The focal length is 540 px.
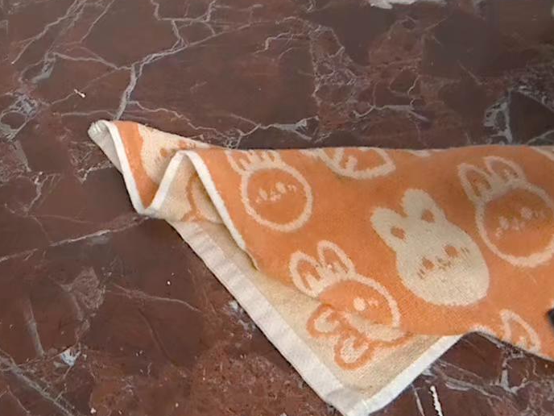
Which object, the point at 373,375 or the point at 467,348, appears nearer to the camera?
the point at 373,375

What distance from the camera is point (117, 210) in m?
0.38

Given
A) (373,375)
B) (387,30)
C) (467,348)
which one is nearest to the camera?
(373,375)

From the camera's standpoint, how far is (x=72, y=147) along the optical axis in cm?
39.5

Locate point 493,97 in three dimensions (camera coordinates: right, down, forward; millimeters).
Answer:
(153, -82, 492)

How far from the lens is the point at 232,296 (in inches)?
14.57

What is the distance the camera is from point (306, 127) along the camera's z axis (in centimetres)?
44.7

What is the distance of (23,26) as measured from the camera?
1.471 ft

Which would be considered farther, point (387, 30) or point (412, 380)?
point (387, 30)

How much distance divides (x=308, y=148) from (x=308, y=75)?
6.9cm

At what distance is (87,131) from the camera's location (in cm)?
40.5

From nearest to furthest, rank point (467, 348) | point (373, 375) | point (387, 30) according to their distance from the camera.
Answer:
point (373, 375)
point (467, 348)
point (387, 30)

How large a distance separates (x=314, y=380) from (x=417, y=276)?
0.09 metres

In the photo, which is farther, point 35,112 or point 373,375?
point 35,112

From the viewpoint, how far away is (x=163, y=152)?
394 millimetres

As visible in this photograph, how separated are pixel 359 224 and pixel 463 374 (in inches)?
3.69

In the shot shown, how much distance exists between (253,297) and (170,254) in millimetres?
59

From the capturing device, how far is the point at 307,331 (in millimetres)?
368

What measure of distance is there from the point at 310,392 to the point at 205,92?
220 mm

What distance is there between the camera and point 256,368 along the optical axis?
0.35 m

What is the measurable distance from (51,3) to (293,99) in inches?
9.38

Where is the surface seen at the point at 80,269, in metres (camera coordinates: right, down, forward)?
(-0.130, 0.041, 0.352)

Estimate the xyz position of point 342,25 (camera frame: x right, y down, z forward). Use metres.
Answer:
(0.052, -0.149, 0.507)
